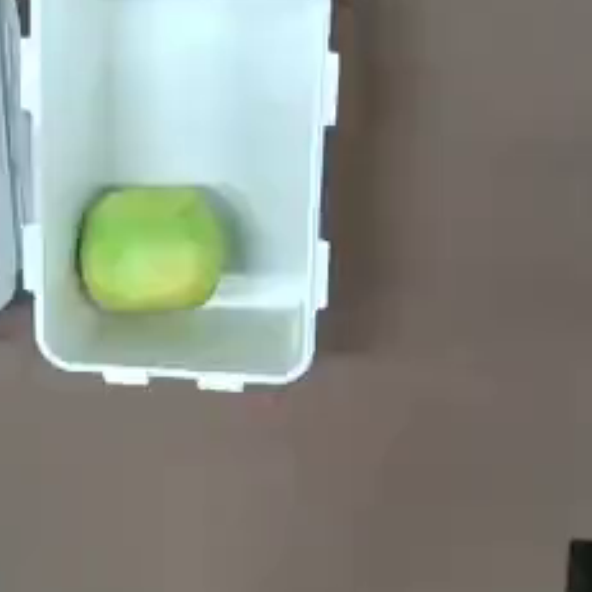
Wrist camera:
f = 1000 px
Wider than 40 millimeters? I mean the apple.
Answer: Yes
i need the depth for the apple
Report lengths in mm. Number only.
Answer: 538
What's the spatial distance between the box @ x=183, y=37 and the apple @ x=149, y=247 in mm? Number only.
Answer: 135
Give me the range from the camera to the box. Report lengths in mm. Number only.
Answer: 591
